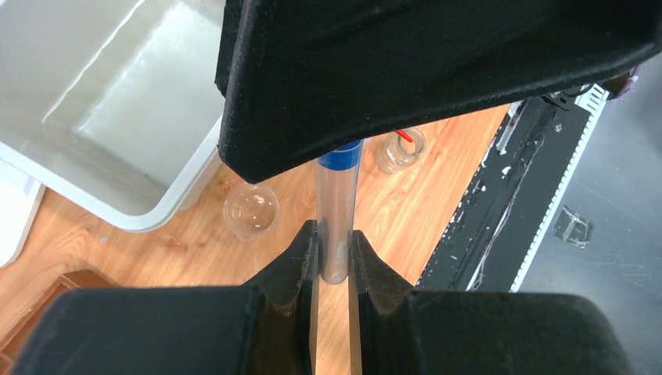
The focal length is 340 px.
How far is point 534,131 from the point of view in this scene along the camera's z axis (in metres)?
0.486

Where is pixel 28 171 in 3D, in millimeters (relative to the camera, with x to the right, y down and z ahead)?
(-237, -15, 256)

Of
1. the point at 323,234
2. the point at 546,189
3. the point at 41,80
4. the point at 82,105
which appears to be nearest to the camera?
the point at 323,234

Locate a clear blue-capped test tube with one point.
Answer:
(337, 211)

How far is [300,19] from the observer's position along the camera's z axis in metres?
0.052

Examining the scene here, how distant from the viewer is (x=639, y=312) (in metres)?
0.475

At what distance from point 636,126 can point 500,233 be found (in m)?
0.289

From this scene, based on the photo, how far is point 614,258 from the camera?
0.480m

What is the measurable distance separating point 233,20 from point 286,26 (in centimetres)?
3.5

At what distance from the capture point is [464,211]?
45.8cm

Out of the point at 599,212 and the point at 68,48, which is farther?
the point at 599,212

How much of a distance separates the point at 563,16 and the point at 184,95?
43.8 centimetres

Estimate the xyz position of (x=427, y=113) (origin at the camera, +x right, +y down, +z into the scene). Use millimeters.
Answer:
(18, -15, 65)

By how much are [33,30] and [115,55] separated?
9.1 cm

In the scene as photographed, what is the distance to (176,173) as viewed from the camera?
1.338 ft

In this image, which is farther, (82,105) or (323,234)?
(82,105)

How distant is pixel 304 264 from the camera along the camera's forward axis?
0.098 m

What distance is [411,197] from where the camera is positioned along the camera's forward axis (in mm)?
450
